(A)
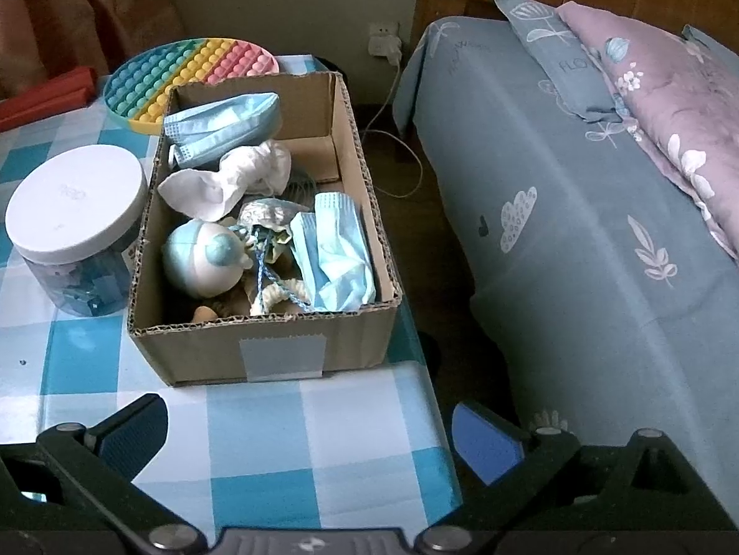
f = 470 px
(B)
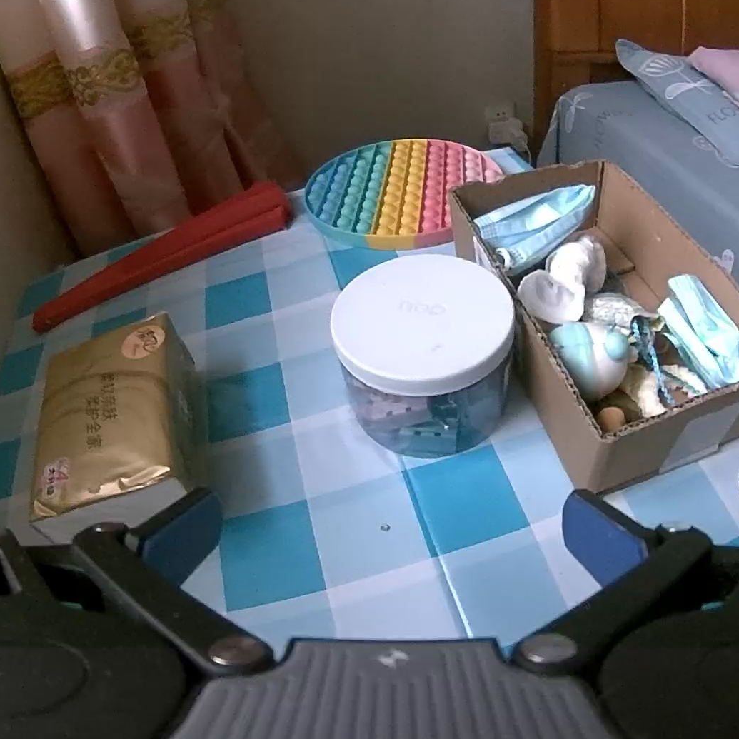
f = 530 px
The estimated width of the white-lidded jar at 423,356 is 9 centimetres.
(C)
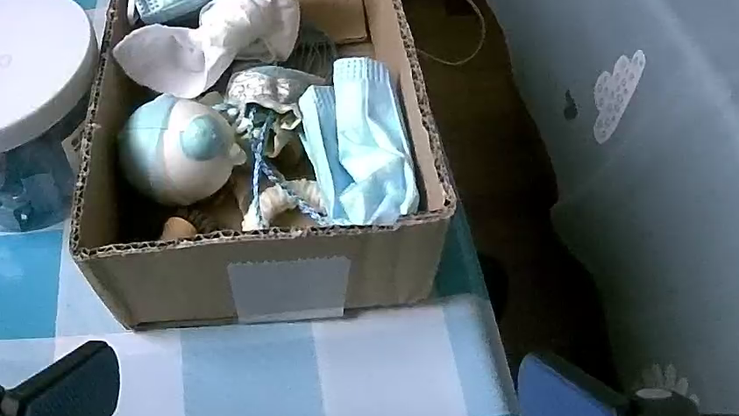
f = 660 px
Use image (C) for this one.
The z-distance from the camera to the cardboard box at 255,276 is 23 centimetres.
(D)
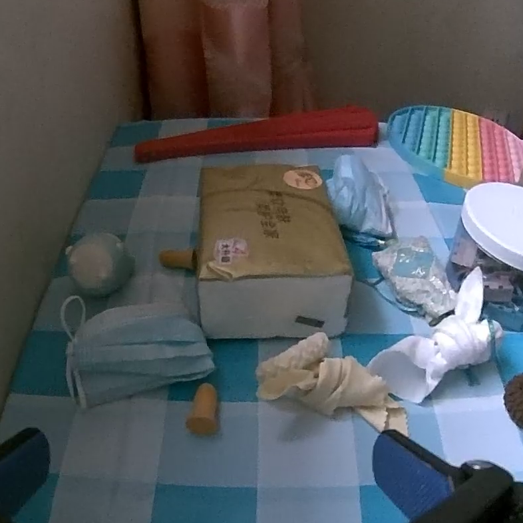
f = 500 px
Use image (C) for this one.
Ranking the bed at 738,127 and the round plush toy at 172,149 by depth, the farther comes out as the bed.
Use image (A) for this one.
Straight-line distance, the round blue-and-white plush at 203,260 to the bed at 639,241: 56 centimetres.
